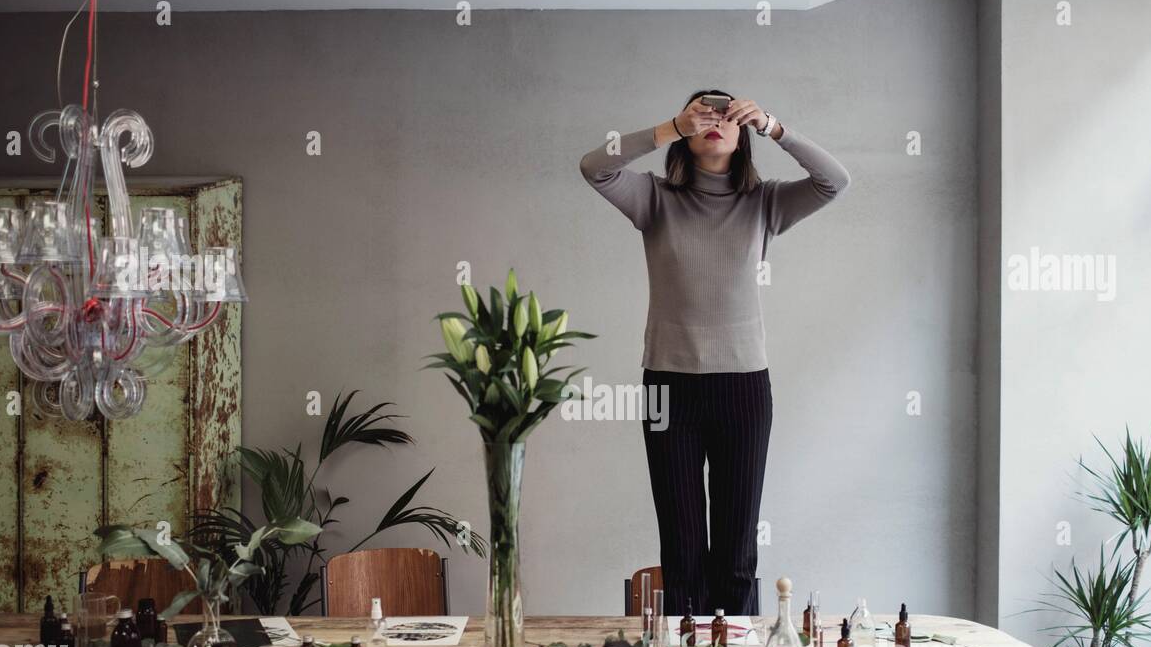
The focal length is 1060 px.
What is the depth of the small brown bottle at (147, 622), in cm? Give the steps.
Edge pixels: (146, 597), (155, 641)
Real size ≈ 10.5 cm
Size in pixels = √((155 − 146)² + (641 − 597)²) = 45 px
Distance = focal length × real size / size in pixels = 1060 × 10.5 / 45 = 247.3 cm
